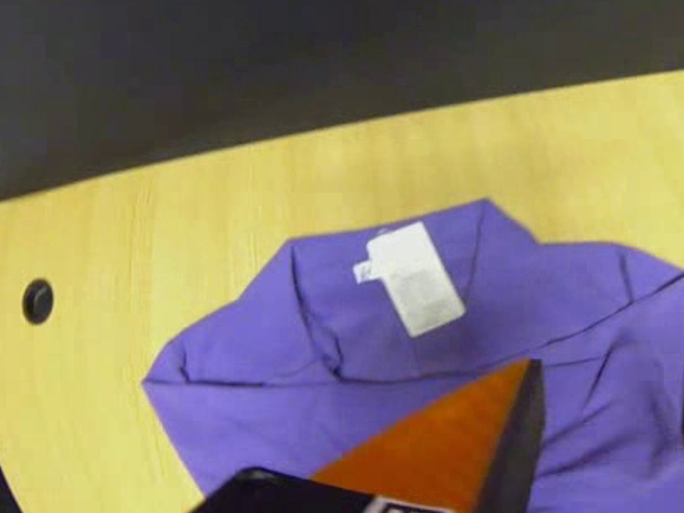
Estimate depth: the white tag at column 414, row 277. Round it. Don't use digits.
forty-five centimetres
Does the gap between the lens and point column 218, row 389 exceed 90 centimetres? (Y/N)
N
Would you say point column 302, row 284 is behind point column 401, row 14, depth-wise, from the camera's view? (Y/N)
Y
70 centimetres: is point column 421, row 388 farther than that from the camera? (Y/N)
N
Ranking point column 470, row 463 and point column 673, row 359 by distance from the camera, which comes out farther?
point column 673, row 359
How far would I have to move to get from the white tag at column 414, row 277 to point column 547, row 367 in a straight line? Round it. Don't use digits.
fourteen centimetres
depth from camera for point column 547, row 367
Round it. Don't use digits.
thirty-eight centimetres
